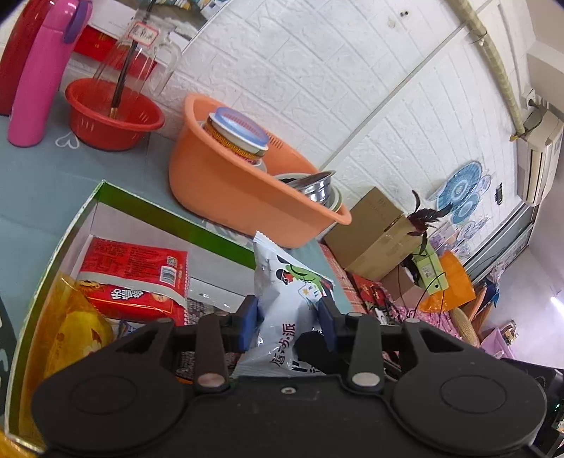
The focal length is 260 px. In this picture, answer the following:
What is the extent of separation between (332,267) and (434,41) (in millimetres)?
696

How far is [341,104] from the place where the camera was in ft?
1.743

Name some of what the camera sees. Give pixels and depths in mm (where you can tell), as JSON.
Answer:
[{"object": "yellow-orange packet", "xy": [70, 331]}, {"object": "orange tub", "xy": [232, 197], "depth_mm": 325}, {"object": "white snack bag", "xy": [282, 309], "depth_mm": 139}, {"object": "red packet", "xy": [137, 272], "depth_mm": 182}, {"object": "green box", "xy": [74, 225], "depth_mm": 134}, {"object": "red basket", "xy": [113, 116]}]

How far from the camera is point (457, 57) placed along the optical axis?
0.484 metres

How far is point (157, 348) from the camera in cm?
7.1

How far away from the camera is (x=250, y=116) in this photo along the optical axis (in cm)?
49.1

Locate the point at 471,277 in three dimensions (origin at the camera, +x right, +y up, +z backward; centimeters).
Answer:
(183.3, -37.0, -216.7)

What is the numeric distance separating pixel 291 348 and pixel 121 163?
338 mm

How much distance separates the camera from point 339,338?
0.097 metres

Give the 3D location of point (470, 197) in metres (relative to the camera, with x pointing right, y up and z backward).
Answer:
(0.873, 0.213, -1.036)

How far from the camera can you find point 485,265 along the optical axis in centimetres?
207.5

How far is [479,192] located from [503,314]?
2509mm

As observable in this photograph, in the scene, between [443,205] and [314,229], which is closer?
[314,229]

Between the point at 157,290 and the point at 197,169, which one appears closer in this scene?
the point at 157,290

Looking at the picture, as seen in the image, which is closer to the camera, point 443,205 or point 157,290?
point 157,290

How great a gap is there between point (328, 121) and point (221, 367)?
591mm

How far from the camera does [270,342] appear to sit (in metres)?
0.135

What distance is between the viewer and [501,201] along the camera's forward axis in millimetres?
1217
